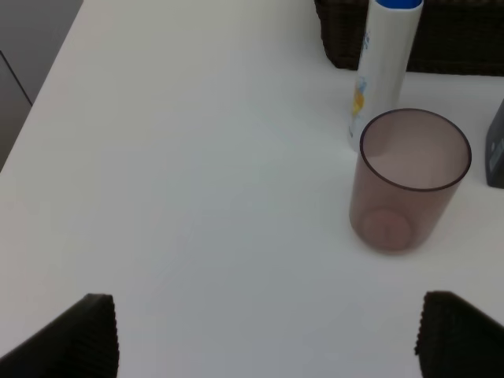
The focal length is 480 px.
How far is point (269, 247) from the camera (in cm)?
38.8
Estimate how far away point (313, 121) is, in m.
0.468
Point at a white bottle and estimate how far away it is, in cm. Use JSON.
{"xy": [392, 19], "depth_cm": 35.0}
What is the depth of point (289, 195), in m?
0.417
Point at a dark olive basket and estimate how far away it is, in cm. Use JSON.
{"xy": [459, 39], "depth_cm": 45.9}
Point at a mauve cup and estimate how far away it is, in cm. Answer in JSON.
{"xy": [413, 161], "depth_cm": 36.9}
